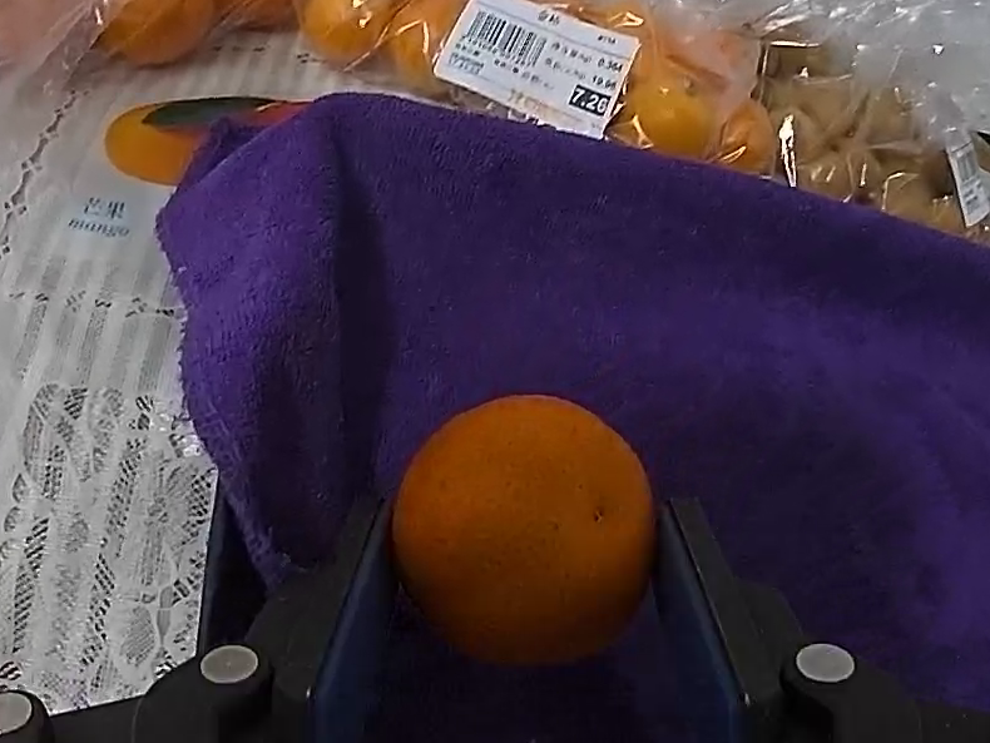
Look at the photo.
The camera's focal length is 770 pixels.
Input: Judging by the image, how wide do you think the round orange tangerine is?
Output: About 4.0cm.
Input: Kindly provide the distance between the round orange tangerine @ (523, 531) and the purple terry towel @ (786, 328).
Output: About 13.3cm.
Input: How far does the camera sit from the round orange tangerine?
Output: About 10.5cm.
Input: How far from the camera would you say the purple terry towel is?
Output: About 21.2cm.
